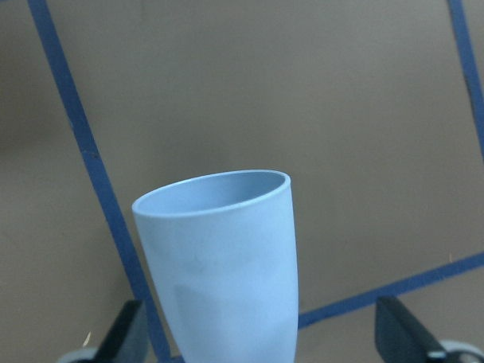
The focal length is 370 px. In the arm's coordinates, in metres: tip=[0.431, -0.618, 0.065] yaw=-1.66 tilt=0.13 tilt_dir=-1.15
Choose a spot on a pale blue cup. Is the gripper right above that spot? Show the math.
Pale blue cup: pixel (217, 232)
Spot straight below the gripper: (258, 306)
Error right in the image: about -0.018 m
Error up in the image: about 0.036 m
Image right, in the arm's axes = (cos(yaw), sin(yaw)) = (cos(-1.66), sin(-1.66)) = (-0.089, -0.996)
Image up, in the arm's axes = (-sin(yaw), cos(yaw)) = (0.996, -0.089)
Move = error right * image right + error up * image up = -0.018 * (-0.089, -0.996) + 0.036 * (0.996, -0.089) = (0.037, 0.015) m
New position = tip + move = (0.431, -0.618) + (0.037, 0.015) = (0.468, -0.603) m
Distance to move = sqrt(0.037^2 + 0.015^2) = 0.040 m
Lined up (within 0.02 m)? 0.040 >= 0.02, so no
